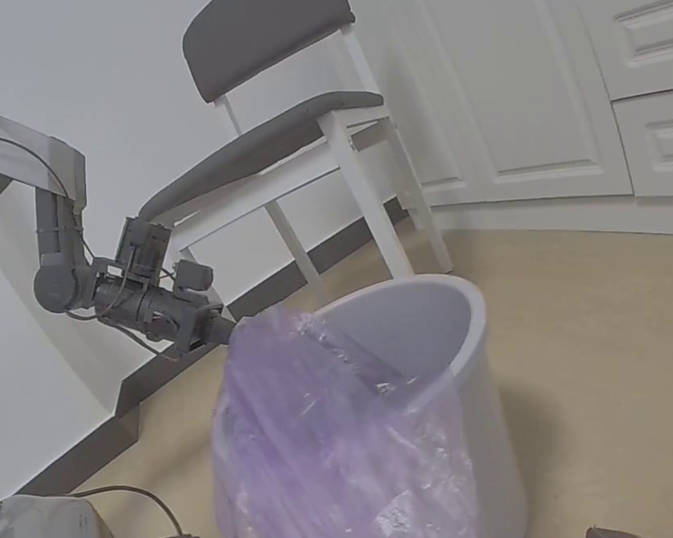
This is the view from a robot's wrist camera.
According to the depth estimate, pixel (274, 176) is 59 centimetres from the camera.
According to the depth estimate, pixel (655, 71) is 51 centimetres from the camera.
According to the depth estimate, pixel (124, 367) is 127 centimetres from the camera.
